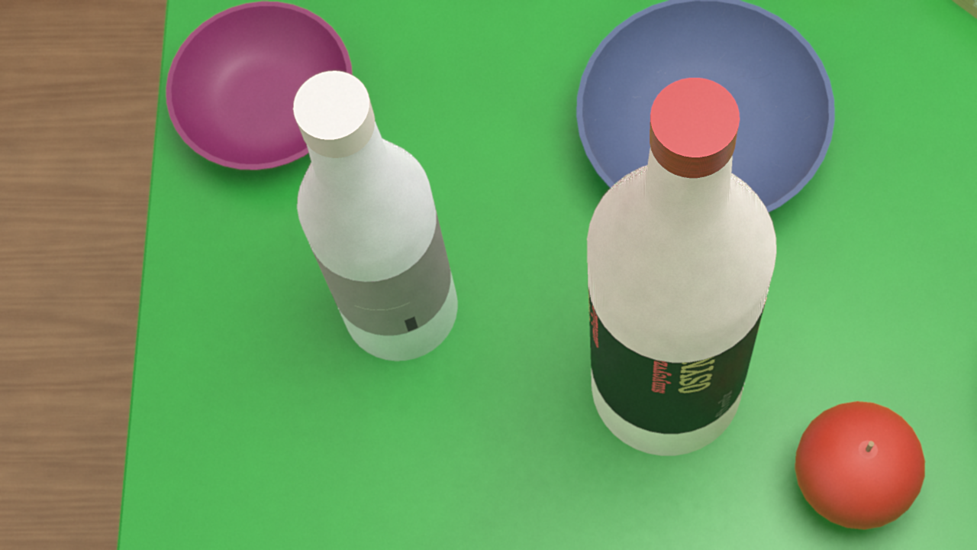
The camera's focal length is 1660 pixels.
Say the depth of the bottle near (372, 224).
roughly 70.9 centimeters

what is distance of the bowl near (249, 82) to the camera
roughly 91.5 centimeters

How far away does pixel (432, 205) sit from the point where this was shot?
roughly 74.2 centimeters

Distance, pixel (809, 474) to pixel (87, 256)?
roughly 123.2 centimeters

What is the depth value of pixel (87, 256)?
roughly 184.7 centimeters

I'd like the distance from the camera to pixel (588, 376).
roughly 84.5 centimeters

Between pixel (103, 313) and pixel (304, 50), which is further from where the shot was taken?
pixel (103, 313)

